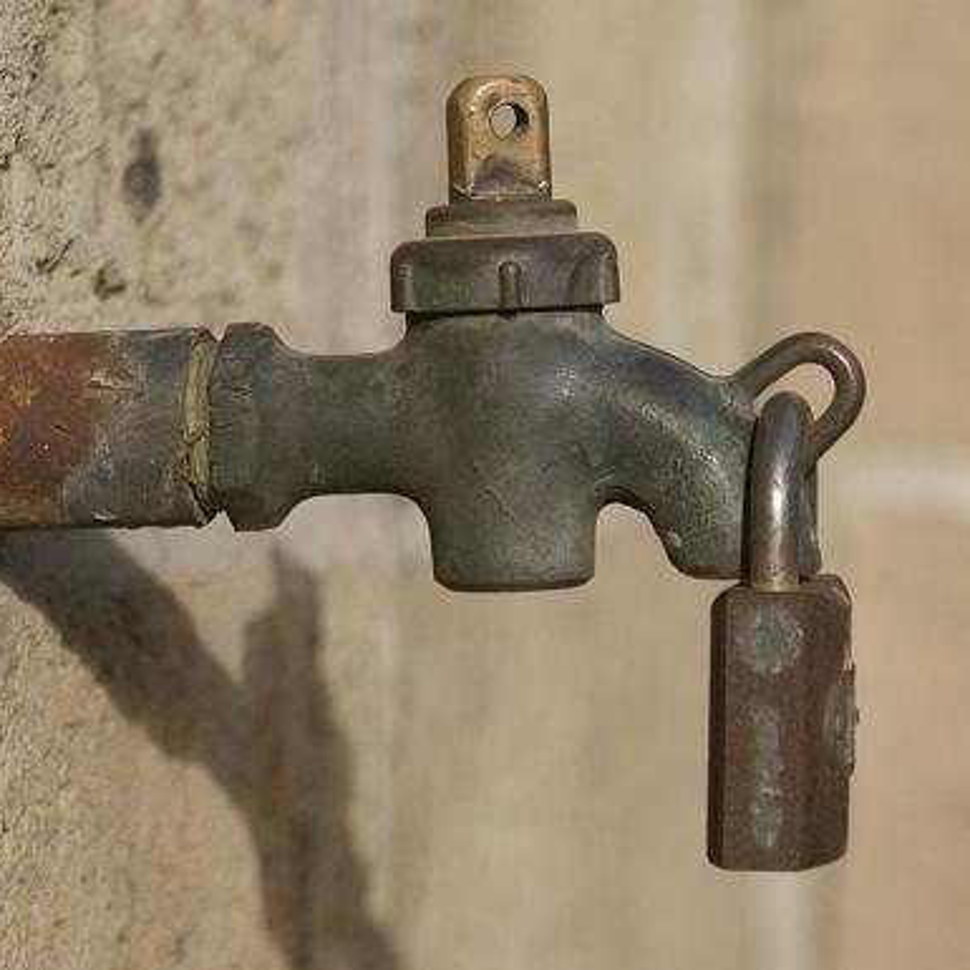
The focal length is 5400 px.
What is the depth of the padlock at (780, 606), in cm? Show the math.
Endpoints: (783, 392), (780, 874)
Actual size ≈ 6.8 cm
Apparent size = √((783 - 780)² + (874 - 392)²) = 482 px
Depth = focal length × actual size / apparent size = 5400 × 6.8 / 482 = 76.2 cm
